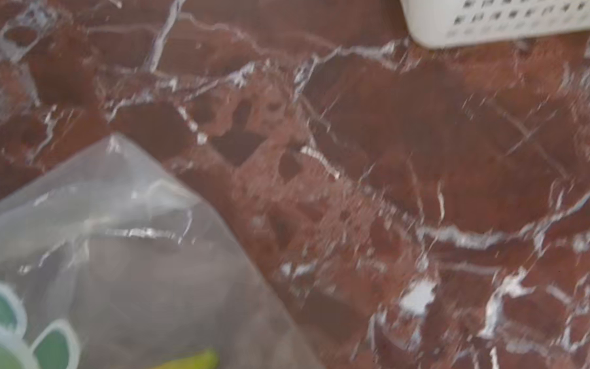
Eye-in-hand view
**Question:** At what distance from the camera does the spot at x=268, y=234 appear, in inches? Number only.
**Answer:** 9.4

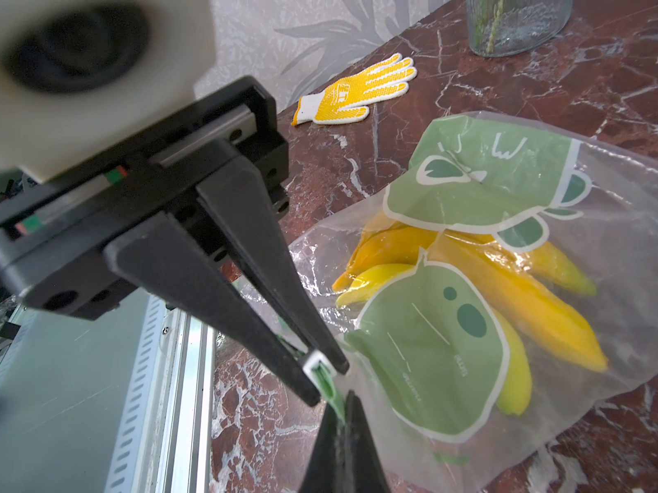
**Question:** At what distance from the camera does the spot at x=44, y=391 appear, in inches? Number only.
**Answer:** 17.2

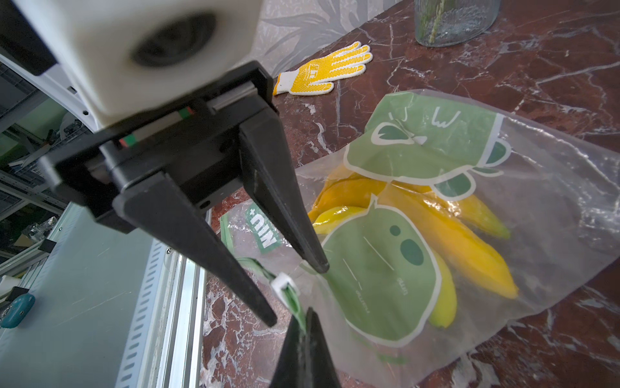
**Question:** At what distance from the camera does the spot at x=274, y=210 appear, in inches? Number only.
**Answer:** 4.9

